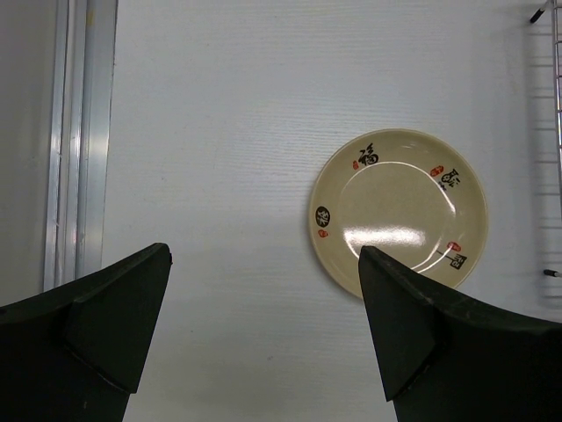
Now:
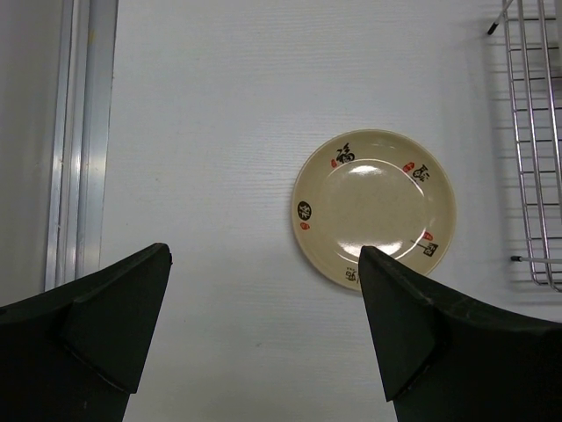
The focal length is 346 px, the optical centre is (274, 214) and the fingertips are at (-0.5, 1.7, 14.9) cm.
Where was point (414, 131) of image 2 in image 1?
[444, 131]
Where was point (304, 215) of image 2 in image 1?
[323, 221]
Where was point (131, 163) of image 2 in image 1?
[134, 160]
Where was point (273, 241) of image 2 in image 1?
[286, 247]
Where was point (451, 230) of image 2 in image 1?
[482, 241]
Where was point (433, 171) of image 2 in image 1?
[464, 176]
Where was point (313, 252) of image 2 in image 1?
[332, 263]
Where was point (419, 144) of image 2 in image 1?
[449, 146]
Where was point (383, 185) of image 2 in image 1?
[408, 190]
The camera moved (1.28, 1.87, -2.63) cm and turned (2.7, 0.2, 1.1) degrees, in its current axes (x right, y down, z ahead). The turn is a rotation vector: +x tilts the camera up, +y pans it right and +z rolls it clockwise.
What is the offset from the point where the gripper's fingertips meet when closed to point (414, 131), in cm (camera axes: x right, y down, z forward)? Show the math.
In image 1: (444, 131)
Lens distortion: small
With the camera's turn undone = (444, 131) rotated by (-2.7, -0.2, -1.1) degrees = (439, 145)
Shift in x = 439 − 414 = 25 px
Pixels from centre = 439 − 274 = 165 px
Depth = (focal length × move right − pixels from centre × move ahead) ÷ shift = (346 × 1.28 − 165 × (-2.63)) ÷ 25 = (442.88 − (-433.95)) ÷ 25 = 876.83 ÷ 25 = 35.1 cm
Right of the camera ≈ 14.4 cm
Down from the camera ≈ -8.5 cm
From the fingertips = (right, down, depth) − fingertips = (14.4, -8.5, 35.1) − (-0.5, 1.7, 14.9) = (14.9, -10.2, 20.2) cm
Between the fingers? no
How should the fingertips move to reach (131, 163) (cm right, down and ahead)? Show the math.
In image 1: (134, 160)
Lens distortion: small
With the camera's turn undone = (134, 160) rotated by (-2.7, -0.2, -1.1) degrees = (133, 179)
Shift in y = 179 − 163 = 16 px
Pixels from centre = 179 − 214 = -35 px
Depth = (focal length × move down − pixels from centre × move ahead) ÷ shift = (346 × 1.87 − (-35) × (-2.63)) ÷ 16 = (647.02 − 92.05) ÷ 16 = 554.97 ÷ 16 = 34.7 cm
Right of the camera ≈ -14.5 cm
Down from the camera ≈ -5.1 cm
From the fingertips = (right, down, depth) − fingertips = (-14.5, -5.1, 34.7) − (-0.5, 1.7, 14.9) = (-14.0, -6.8, 19.8) cm
Between the fingers? no
